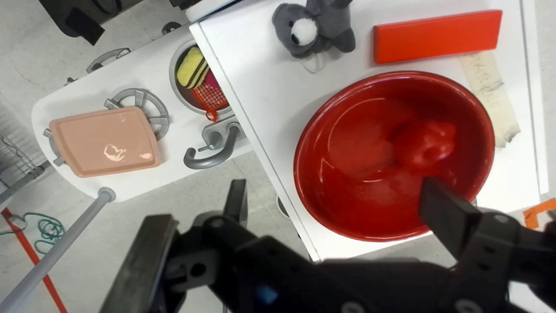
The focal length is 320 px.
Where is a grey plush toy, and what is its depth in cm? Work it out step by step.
Pixel: (311, 26)
Edges: (276, 32), (350, 23)
Size in the image = √((350 − 276)² + (32 − 23)²) = 75 px
Physical size ≈ 5.5 cm
Distance = focal length × physical size / size in the image = 320 × 5.5 / 75 = 23.5 cm
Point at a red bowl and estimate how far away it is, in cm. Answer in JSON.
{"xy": [358, 187], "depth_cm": 31.7}
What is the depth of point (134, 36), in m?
1.06
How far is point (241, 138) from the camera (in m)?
0.70
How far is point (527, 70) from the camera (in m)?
0.27
